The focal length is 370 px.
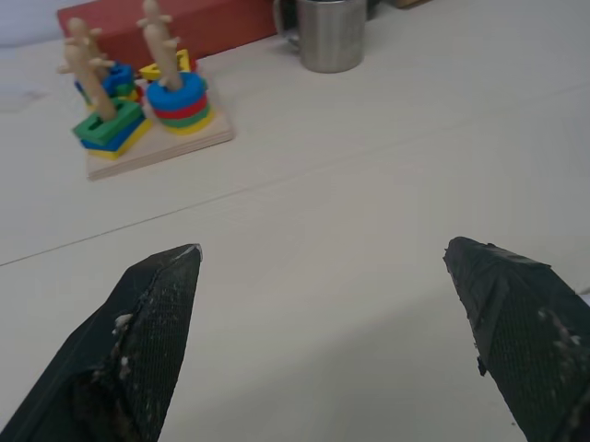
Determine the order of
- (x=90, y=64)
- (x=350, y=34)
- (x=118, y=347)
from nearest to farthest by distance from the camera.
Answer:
(x=118, y=347), (x=90, y=64), (x=350, y=34)

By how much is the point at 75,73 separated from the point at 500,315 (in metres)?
0.341

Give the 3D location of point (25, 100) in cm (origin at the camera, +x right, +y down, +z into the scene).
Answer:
(-34.1, -15.1, 45.4)

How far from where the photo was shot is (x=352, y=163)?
32.8 centimetres

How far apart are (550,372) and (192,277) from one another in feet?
0.258

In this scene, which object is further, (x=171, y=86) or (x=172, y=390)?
(x=171, y=86)

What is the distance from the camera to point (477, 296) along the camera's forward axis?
3.38 inches

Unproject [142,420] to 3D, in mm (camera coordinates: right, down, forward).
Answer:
(-27, 35, 64)

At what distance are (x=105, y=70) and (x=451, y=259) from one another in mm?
384

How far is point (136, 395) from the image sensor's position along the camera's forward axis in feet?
0.205

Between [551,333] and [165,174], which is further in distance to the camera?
[165,174]

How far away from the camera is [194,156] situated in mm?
360

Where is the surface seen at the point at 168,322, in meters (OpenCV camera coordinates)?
(-0.027, 0.021, 0.076)

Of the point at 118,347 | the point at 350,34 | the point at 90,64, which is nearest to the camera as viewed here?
the point at 118,347

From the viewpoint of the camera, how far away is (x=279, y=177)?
1.071 feet

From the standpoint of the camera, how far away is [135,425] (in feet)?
0.204

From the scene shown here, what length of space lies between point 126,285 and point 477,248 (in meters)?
0.081

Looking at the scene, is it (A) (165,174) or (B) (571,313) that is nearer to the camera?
(B) (571,313)

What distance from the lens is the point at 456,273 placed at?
0.098 m

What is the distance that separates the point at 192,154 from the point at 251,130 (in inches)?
2.61

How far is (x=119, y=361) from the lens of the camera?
0.192ft

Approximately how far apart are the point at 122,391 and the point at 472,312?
0.077m

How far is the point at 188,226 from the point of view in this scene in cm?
29.6
